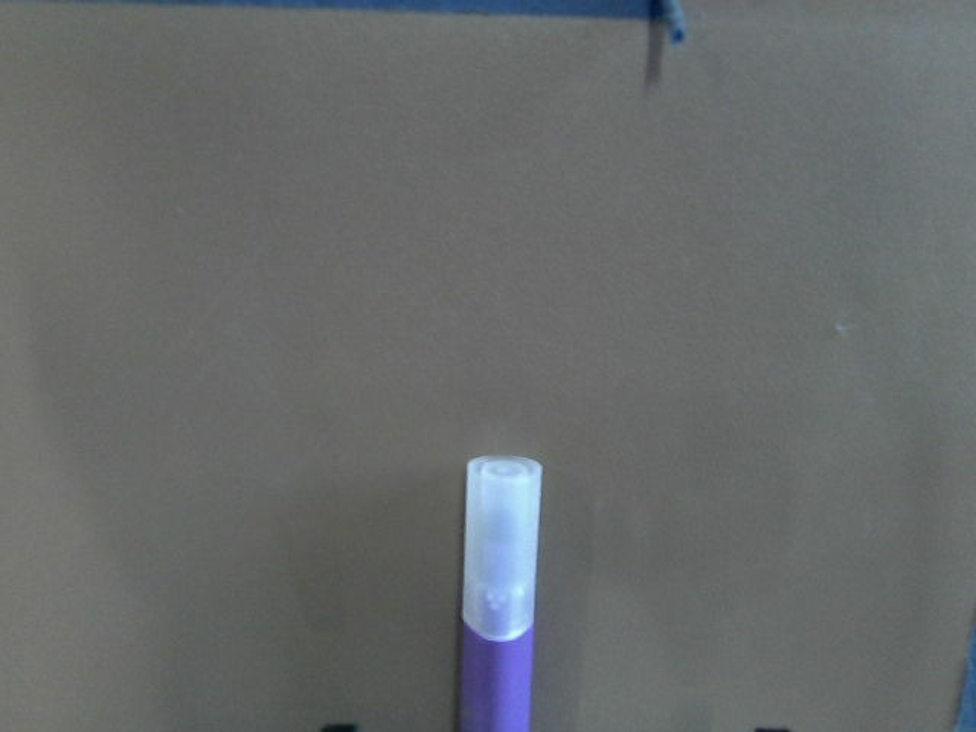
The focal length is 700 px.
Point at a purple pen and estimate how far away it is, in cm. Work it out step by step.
Position in the image: (504, 484)
Endpoints: (463, 592), (534, 595)
Size in pixels = sqrt((534 - 463)**2 + (595 - 592)**2) = 71 px
Physical size ~ 1.6 cm
Depth = focal length * physical size / size in pixels = 700 * 1.6 / 71 = 15.8 cm
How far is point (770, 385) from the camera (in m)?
0.153
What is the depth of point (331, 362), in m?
0.150
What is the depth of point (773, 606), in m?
0.163
